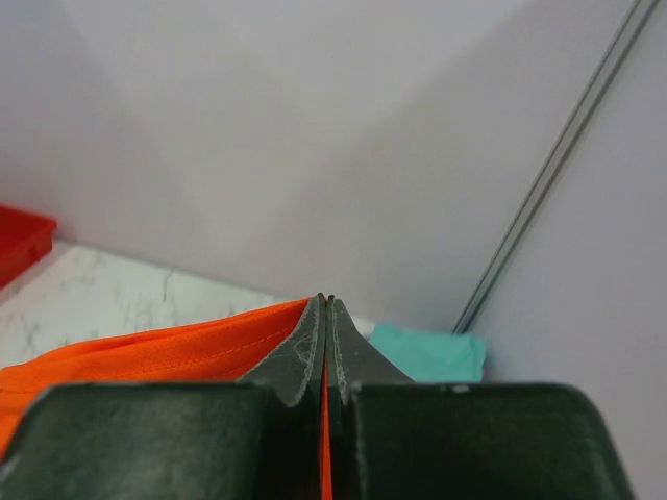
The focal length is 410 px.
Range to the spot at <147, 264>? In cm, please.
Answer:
The depth is 90.7 cm.
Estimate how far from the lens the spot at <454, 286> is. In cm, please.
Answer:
The camera is 88.3 cm from the spot at <454, 286>.
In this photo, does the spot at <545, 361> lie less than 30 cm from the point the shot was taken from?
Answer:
No
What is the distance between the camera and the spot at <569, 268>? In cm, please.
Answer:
The depth is 59.6 cm.
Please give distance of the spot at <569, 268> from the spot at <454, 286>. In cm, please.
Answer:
About 30.3 cm apart.
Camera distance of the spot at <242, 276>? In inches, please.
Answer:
The camera is 36.8 in from the spot at <242, 276>.
